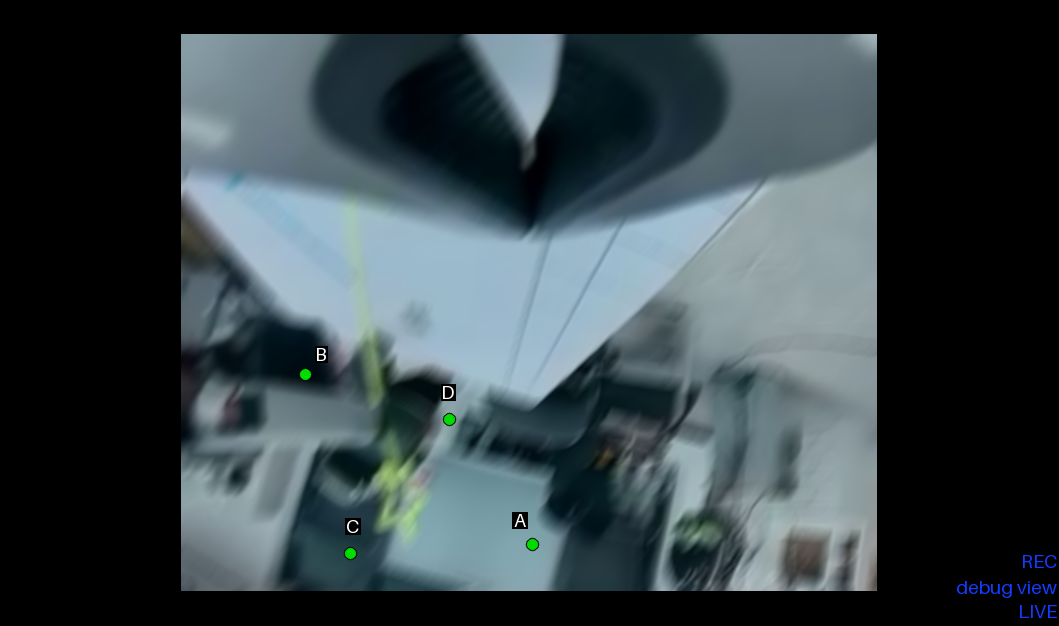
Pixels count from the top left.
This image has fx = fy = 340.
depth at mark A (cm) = 260
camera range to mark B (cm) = 19
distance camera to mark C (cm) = 240
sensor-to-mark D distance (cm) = 257
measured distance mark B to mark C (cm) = 344
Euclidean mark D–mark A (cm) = 144
